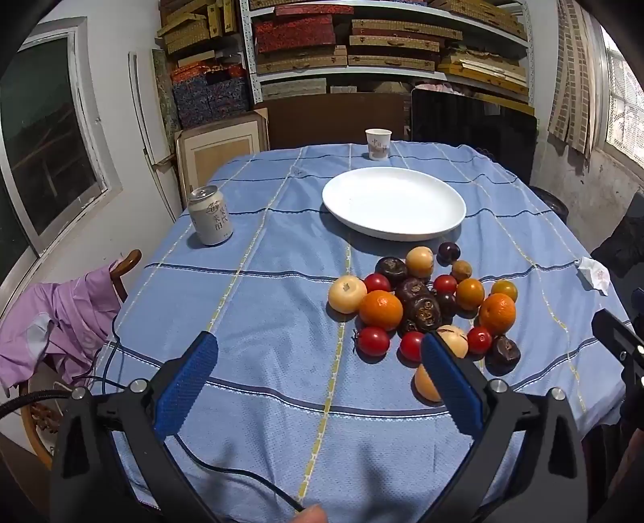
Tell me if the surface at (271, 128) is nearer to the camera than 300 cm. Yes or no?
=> yes
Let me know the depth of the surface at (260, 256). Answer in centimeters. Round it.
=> 37 cm
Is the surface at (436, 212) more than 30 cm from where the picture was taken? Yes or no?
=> yes
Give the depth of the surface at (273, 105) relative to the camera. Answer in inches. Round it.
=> 49 in
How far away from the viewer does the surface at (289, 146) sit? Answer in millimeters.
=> 1389 mm
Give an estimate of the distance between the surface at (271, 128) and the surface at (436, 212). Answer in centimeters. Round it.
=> 128 cm
